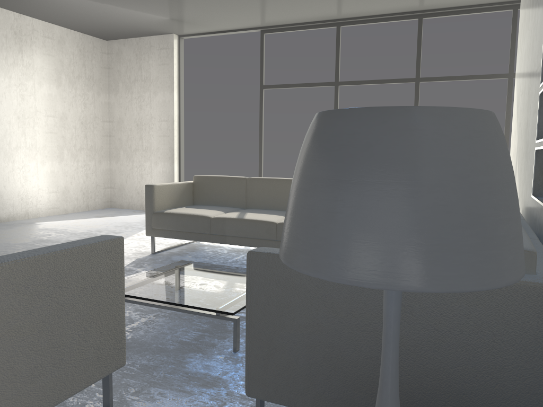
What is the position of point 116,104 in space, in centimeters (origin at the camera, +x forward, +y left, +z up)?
(701, 231, 148)

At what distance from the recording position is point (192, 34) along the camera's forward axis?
6508mm

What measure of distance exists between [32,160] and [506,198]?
20.8 ft

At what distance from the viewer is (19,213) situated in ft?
19.1

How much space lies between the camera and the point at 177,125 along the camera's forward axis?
6.71m

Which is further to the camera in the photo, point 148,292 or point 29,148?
point 29,148

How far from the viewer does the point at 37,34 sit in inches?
233

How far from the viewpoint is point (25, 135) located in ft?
19.1

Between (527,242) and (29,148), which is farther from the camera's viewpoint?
(29,148)

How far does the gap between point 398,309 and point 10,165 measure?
602 cm

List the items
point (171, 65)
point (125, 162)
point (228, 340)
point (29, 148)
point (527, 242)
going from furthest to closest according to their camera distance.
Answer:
point (125, 162) → point (171, 65) → point (29, 148) → point (228, 340) → point (527, 242)

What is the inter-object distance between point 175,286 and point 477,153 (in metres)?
2.03

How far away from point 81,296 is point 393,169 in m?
1.12

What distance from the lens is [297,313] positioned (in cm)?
129

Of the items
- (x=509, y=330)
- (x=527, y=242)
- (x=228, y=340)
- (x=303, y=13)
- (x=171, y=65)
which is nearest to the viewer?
(x=509, y=330)

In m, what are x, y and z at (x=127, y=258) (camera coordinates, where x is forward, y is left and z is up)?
(3.84, 1.18, -0.45)

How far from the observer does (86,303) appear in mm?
1389

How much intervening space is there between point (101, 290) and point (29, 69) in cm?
540

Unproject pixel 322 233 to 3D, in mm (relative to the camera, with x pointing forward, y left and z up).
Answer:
(589, -64, -38)

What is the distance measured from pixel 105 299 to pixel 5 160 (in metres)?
4.99

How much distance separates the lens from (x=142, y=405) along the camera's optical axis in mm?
1614

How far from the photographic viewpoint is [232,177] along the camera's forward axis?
14.1 feet

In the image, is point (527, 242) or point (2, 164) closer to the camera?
point (527, 242)
